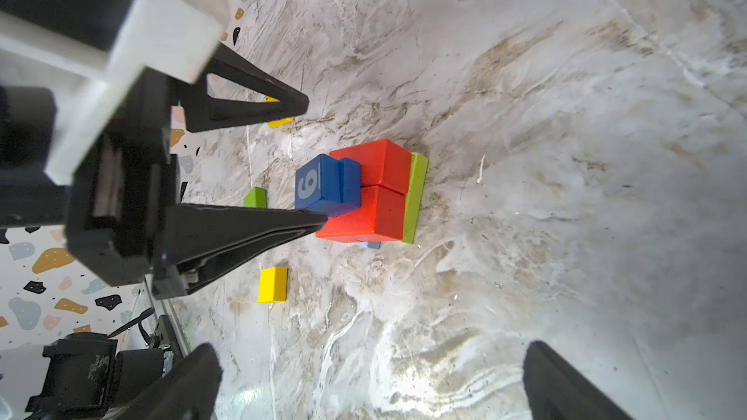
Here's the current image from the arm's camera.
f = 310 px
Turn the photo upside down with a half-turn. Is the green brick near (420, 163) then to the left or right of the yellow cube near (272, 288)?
left
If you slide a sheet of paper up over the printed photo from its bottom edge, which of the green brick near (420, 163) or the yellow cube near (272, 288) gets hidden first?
the yellow cube
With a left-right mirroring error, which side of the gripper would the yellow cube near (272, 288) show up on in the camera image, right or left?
right
